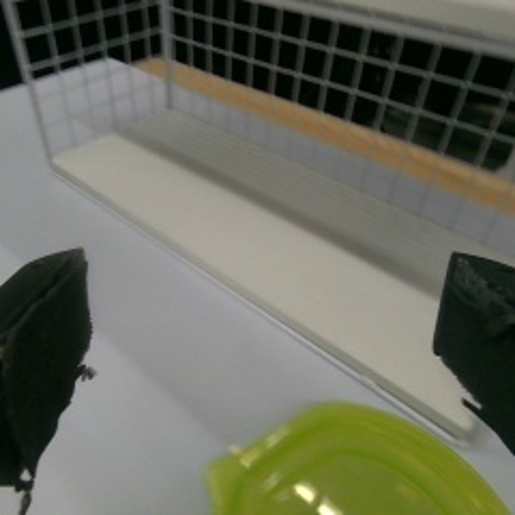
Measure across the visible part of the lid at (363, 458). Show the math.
Physical size ~ 12.1 cm
Endpoints: (219, 458), (462, 458)
Apparent size = 462 - 219 = 243 px
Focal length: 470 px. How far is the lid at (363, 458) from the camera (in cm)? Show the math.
Distance from the camera = focal length * physical size / apparent size = 470 * 12.1 / 243 = 23.4 cm
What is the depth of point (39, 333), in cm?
7.0
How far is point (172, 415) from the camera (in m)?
0.256
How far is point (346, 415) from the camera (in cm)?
24.9
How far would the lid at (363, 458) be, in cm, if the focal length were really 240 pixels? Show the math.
Distance from the camera = focal length * physical size / apparent size = 240 * 12.1 / 243 = 12.0 cm
